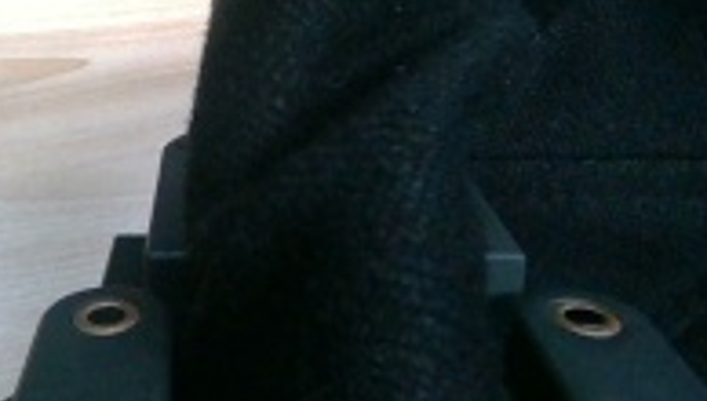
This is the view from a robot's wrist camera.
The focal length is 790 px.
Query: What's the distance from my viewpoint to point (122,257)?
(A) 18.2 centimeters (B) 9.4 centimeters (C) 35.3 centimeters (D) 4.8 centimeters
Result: (B)
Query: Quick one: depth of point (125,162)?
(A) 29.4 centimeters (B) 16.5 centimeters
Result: (A)
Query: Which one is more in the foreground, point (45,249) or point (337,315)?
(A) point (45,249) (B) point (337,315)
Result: (B)
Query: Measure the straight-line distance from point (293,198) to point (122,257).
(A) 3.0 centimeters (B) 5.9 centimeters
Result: (A)
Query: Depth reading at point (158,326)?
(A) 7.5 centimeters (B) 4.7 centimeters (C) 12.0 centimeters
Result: (A)
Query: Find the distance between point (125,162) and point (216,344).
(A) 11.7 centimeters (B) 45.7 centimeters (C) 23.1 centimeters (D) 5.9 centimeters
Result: (C)
